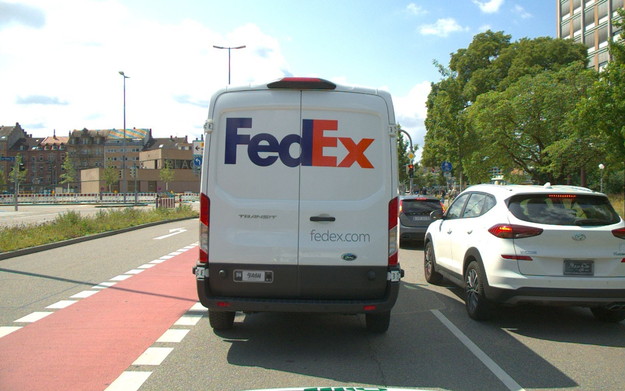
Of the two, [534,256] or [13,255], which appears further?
[13,255]

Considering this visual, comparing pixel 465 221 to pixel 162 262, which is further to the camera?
pixel 162 262

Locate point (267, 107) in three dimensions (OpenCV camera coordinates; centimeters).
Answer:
(-47, -77, 496)

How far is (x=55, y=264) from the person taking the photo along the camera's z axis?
34.8 feet

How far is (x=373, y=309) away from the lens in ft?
15.9

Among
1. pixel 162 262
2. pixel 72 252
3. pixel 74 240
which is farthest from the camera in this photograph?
pixel 74 240

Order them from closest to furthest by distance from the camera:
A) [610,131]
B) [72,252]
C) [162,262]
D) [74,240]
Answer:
[162,262] → [72,252] → [74,240] → [610,131]

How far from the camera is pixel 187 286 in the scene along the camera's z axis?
27.9 ft

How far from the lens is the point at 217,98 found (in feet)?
16.6

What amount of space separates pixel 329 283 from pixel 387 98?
1765 millimetres

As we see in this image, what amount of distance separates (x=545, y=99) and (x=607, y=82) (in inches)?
393

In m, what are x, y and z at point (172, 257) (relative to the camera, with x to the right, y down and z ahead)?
(-3.30, 1.41, 11.95)

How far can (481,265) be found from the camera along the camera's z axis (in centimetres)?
648

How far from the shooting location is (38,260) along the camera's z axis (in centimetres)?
1117

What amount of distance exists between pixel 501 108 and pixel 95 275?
85.6ft

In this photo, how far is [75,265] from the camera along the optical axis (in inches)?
417

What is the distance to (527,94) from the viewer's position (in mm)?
33997

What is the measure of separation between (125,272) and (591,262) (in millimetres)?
7711

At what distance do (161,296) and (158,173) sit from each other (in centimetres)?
7530

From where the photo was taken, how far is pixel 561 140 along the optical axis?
2828 cm

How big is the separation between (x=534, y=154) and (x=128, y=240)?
2690 cm

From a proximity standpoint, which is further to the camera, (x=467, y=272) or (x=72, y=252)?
(x=72, y=252)

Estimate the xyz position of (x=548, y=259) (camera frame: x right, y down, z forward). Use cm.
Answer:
(257, 71, 584)
